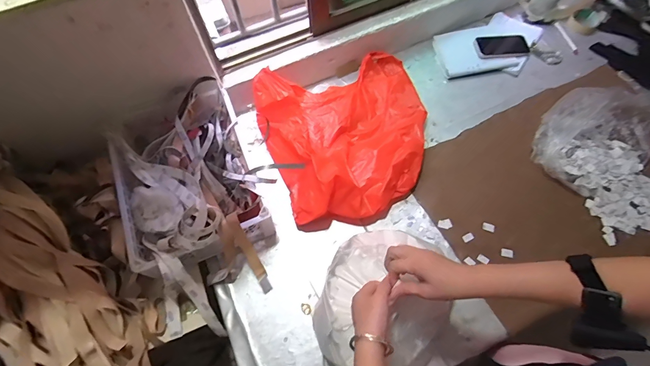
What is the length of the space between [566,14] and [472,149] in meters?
0.61

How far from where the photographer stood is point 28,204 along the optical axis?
62.3cm

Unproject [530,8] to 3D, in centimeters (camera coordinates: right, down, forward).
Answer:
(64.5, -54.9, 107.1)

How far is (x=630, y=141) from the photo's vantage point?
87.4cm

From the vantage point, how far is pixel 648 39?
39.32 inches

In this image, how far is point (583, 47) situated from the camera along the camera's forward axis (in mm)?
1010

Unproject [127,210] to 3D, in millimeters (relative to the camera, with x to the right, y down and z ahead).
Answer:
(-419, 57, 701)

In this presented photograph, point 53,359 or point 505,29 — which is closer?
point 53,359

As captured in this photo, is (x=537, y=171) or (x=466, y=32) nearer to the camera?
(x=537, y=171)

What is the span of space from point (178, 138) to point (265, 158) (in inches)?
8.85

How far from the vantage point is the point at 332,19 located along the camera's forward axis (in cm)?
90.7

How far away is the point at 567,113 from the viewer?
0.85 metres

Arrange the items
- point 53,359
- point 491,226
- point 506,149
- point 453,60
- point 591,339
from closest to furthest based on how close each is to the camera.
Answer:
point 591,339, point 53,359, point 491,226, point 506,149, point 453,60

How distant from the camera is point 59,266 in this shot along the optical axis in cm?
61.2

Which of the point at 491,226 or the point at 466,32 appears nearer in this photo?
the point at 491,226

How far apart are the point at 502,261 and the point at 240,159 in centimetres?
65.9

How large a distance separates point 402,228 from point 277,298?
0.33 metres

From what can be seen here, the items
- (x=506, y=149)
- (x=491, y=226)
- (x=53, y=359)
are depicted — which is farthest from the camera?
(x=506, y=149)

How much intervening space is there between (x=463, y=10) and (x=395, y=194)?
2.205 ft

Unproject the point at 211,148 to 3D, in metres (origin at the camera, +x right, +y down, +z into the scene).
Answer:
(-0.271, -0.083, 0.792)

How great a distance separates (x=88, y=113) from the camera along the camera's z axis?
2.548 ft

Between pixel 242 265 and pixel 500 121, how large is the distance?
76.7 centimetres

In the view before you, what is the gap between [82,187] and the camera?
812mm
